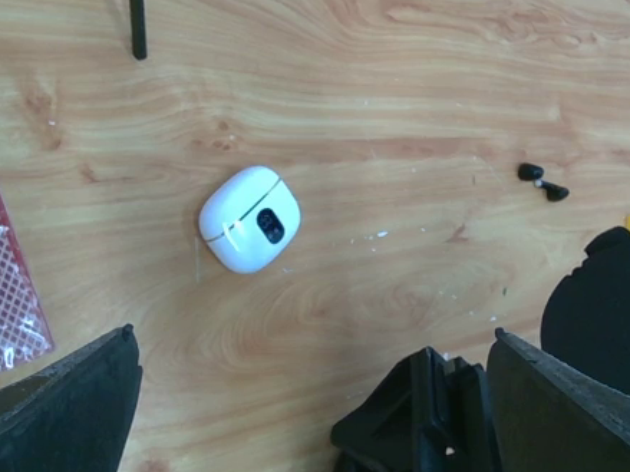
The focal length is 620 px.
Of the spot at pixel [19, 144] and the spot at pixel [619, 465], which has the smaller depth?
the spot at pixel [619, 465]
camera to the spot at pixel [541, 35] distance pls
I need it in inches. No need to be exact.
around 21 inches
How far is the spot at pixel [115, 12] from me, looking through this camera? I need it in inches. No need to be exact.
around 12 inches
